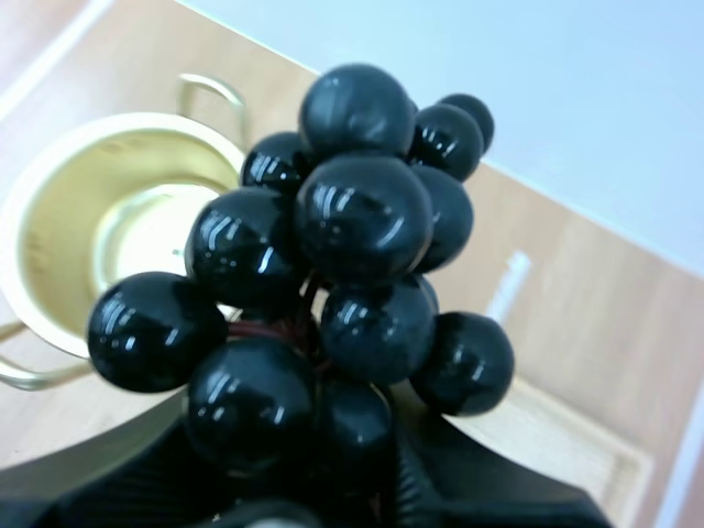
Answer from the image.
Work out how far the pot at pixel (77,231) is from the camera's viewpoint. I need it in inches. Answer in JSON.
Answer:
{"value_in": 11.5}
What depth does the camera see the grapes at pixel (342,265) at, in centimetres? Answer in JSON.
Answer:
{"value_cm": 7.5}
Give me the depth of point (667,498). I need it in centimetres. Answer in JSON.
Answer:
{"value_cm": 29.5}
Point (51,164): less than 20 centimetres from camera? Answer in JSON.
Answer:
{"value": false}
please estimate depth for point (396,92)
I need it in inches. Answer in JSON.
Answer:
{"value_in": 3.3}
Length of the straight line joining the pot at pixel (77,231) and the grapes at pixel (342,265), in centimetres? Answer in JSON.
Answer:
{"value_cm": 28.9}
